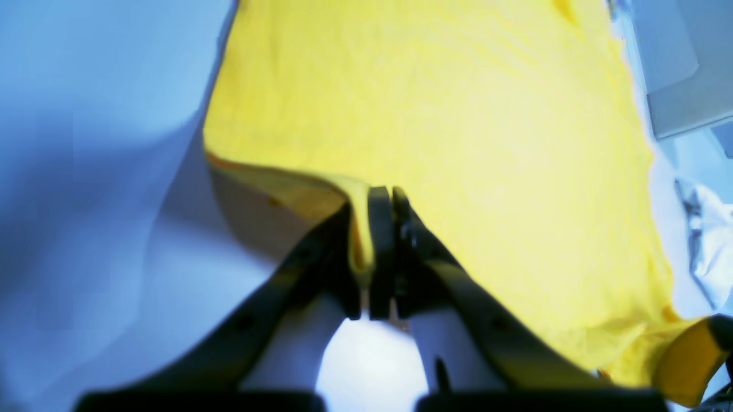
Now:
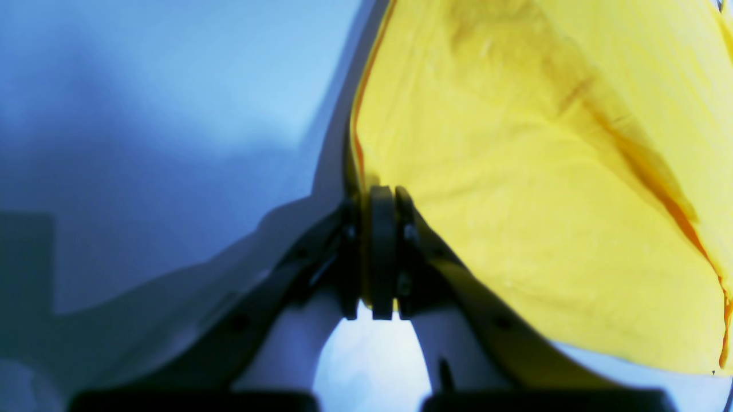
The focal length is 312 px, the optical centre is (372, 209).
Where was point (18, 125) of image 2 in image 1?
out of view
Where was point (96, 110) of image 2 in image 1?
out of view
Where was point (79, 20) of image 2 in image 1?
out of view
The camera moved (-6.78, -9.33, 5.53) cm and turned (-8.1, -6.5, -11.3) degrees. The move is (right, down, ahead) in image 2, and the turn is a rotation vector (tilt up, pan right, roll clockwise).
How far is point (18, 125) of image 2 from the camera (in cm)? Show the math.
In image 1: out of view, so can't triangulate
Depth ≈ 9.4 cm
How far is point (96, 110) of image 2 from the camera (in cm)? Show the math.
In image 1: out of view, so can't triangulate
Depth ≈ 10.2 cm
